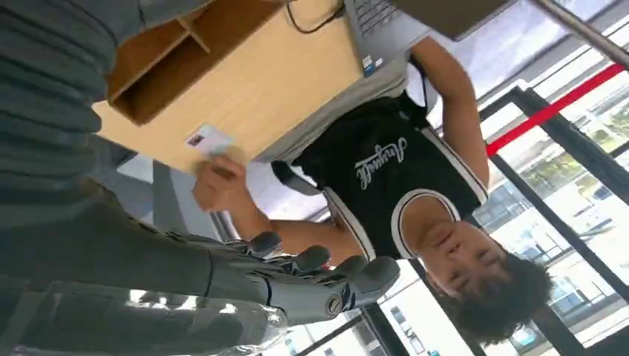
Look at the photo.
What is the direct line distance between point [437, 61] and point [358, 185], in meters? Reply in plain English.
The segment joining point [437, 61] and point [358, 185] has a length of 0.407 meters.
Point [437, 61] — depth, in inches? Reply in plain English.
Point [437, 61] lies at roughly 34.7 inches from the camera.
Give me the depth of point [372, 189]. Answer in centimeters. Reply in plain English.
The camera is separated from point [372, 189] by 86.8 centimeters.
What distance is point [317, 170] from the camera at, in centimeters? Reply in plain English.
From where the picture was taken, point [317, 170] is about 101.7 centimeters away.
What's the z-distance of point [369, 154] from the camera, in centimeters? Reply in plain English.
In this image, the depth of point [369, 154] is roughly 90.8 centimeters.
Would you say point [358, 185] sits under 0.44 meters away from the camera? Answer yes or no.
no
